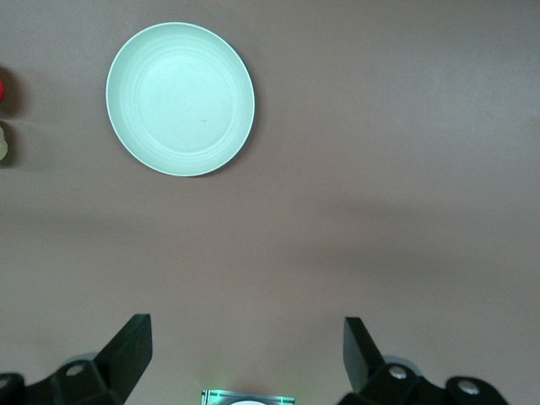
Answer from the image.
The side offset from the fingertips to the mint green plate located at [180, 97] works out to 13.0 centimeters to the left.
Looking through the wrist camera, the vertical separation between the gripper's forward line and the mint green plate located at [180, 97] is 18.6 centimeters up.
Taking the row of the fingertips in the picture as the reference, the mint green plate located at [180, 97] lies above it.
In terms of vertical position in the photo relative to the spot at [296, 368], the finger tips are further up.
